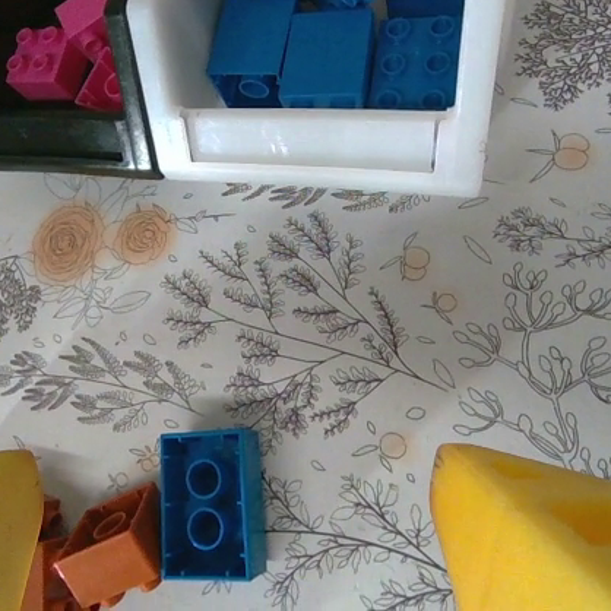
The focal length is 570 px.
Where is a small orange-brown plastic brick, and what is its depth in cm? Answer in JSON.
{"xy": [110, 556], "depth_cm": 18.9}
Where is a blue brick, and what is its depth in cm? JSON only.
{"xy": [211, 468], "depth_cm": 20.2}
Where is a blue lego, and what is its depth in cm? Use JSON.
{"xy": [246, 62], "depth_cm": 22.9}
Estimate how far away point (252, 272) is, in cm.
23.9
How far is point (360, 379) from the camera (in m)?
0.211
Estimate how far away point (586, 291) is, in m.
0.194
